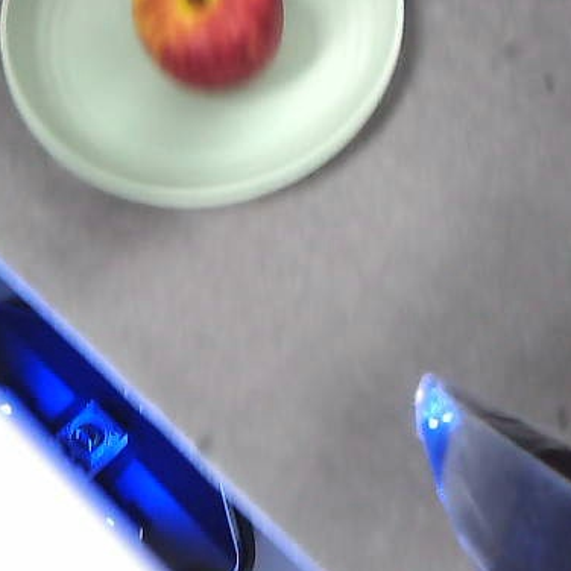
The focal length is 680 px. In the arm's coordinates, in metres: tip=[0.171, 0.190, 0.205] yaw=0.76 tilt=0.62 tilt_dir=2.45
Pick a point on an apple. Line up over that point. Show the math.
Apple: at (208, 5)
Going straight down, the gripper lands at: (217, 416)
Offset right in the image ≈ -0.002 m
Offset up in the image ≈ 0.173 m
Image right, in the arm's axes = (cos(yaw), sin(yaw)) = (cos(0.76), sin(0.76)) = (0.725, 0.689)
Image up, in the arm's axes = (-sin(yaw), cos(yaw)) = (-0.689, 0.725)
Move = offset right · image right + offset up · image up = -0.002 · (0.725, 0.689) + 0.173 · (-0.689, 0.725) = (-0.121, 0.124) m
Target = tip + move = (0.171, 0.190) + (-0.121, 0.124) = (0.050, 0.314) m
Length of the move = √((-0.121)² + 0.124²) = 0.173 m
Lined up already (within 0.02 m)? 0.173 ≥ 0.02, so no
